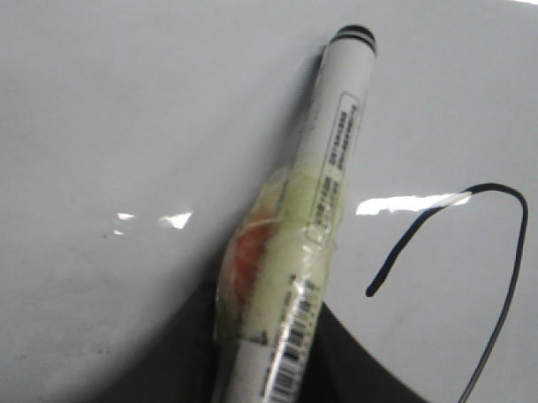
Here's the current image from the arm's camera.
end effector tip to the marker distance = 3.3 cm
